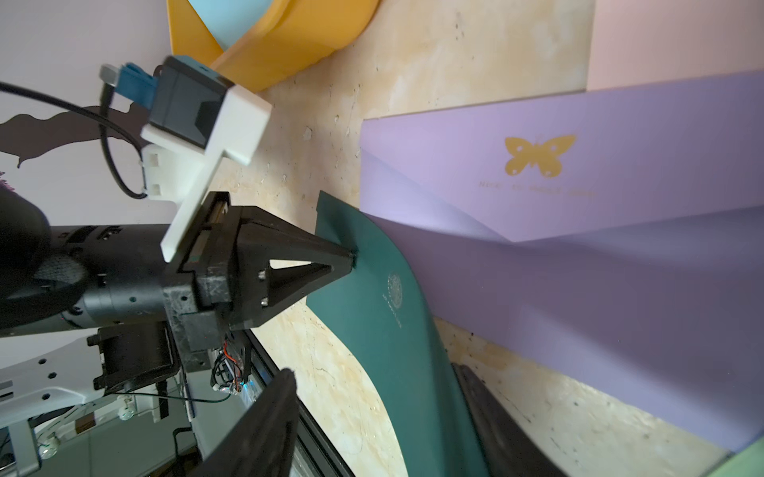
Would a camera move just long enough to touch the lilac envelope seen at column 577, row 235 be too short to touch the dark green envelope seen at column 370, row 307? yes
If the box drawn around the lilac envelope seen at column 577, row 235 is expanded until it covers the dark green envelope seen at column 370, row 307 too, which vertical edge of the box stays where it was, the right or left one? right
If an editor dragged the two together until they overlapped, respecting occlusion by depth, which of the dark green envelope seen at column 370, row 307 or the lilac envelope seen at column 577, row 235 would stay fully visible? the lilac envelope
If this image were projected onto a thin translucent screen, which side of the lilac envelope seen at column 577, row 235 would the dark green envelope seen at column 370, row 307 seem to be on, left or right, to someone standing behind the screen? right
